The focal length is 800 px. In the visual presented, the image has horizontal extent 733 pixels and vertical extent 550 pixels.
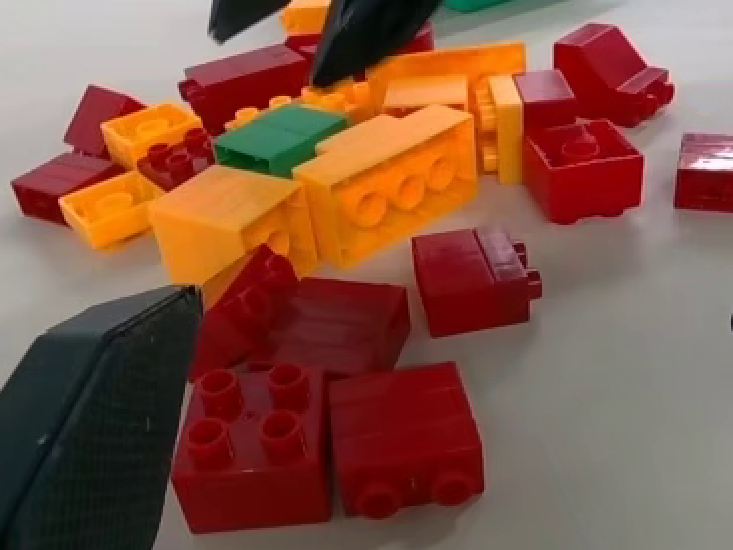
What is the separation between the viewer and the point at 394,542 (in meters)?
0.172

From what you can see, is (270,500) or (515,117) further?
(515,117)

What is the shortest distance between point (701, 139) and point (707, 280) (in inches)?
2.44

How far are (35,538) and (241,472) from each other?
10.9cm

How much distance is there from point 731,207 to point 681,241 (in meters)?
0.022

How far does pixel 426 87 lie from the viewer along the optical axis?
317 mm

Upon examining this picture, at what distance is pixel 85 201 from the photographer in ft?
0.952

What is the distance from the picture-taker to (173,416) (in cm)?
9.4

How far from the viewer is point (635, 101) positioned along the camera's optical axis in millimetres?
301

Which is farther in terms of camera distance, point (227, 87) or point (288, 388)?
point (227, 87)

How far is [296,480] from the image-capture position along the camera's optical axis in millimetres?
170

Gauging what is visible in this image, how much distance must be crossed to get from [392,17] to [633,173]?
0.321ft

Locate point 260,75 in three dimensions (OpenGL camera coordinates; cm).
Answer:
(-4.5, 8.5, -33.9)

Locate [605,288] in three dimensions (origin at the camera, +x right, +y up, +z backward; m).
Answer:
(0.073, -0.004, -0.238)

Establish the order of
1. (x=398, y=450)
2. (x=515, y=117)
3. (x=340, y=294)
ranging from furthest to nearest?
(x=515, y=117) > (x=340, y=294) > (x=398, y=450)

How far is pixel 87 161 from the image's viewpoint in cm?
31.8

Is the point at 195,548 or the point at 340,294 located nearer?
the point at 195,548

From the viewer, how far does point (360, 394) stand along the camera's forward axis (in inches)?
7.30

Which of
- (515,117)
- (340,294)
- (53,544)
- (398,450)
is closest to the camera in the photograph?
(53,544)

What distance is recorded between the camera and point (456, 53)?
32.3 centimetres

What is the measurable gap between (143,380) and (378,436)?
97 mm

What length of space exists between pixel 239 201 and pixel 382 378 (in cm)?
8.2

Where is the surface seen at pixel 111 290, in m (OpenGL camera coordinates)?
(-0.084, -0.005, -0.267)
